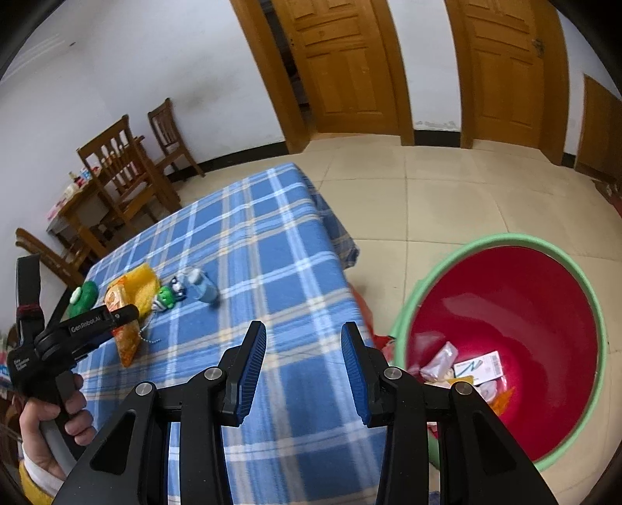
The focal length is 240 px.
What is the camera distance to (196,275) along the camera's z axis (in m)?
0.243

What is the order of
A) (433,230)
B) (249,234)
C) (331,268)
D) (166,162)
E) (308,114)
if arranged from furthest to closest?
(308,114) → (166,162) → (433,230) → (249,234) → (331,268)

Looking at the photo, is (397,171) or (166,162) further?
(166,162)

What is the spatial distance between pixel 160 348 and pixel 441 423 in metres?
0.250

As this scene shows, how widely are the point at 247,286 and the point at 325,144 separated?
73.00 inches

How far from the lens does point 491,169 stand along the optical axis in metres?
1.065

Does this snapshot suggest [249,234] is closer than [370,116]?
Yes

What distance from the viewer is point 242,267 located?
0.247m

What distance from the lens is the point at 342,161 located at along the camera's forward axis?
149.8cm

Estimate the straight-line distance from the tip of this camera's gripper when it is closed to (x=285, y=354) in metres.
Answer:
0.053

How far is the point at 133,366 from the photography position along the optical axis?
20.2 cm

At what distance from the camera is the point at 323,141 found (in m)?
1.816

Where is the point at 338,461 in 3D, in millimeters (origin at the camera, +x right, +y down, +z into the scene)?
(20, 119, 110)

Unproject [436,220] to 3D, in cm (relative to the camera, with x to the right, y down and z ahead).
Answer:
(57.7, -20.0, 94.1)

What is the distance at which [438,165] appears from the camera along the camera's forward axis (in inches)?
47.43

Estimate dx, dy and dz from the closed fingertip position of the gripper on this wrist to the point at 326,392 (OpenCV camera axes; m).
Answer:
(0.013, 0.047, 0.014)

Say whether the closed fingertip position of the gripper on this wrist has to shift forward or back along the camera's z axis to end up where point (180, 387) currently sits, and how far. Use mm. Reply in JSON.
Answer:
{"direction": "back", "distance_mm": 60}

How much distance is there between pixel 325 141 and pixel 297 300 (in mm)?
1923

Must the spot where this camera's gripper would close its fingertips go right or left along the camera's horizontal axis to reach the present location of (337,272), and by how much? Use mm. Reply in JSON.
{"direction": "right", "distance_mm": 26}

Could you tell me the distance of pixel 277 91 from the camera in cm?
139.7

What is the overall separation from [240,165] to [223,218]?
75.98 inches

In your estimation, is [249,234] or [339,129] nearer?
[249,234]

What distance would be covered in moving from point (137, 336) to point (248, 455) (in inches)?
6.98

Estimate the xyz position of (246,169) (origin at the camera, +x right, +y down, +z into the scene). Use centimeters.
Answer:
(-50.5, -81.3, 188.1)

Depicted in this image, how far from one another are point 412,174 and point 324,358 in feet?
4.392

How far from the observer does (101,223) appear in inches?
48.64

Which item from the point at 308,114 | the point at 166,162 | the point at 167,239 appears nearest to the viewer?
the point at 167,239
